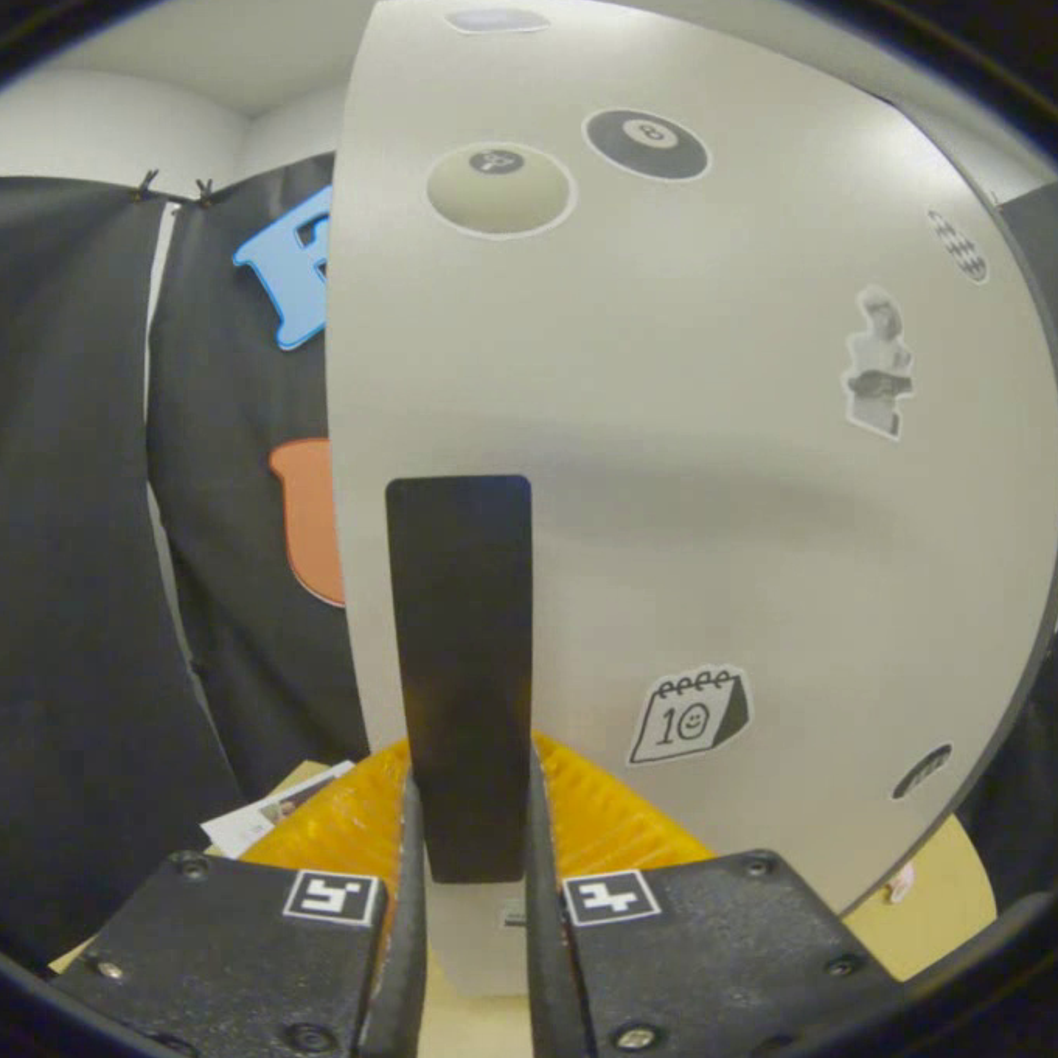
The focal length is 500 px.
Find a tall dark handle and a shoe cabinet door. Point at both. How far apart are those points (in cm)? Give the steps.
Tall dark handle: at (460, 671), depth ≈ 12.0 cm
Shoe cabinet door: at (706, 494), depth ≈ 15.4 cm
Offset in the image plane ≈ 9.8 cm
Depth offset = 15.4 − 12.0 = 3.4 cm
Distance = √(offset in the image plane² + depth offset²) = √(9.8² + 3.4²) = 10.4 cm
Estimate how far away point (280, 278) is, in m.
0.772
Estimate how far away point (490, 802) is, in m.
0.125
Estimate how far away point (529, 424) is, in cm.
14.9
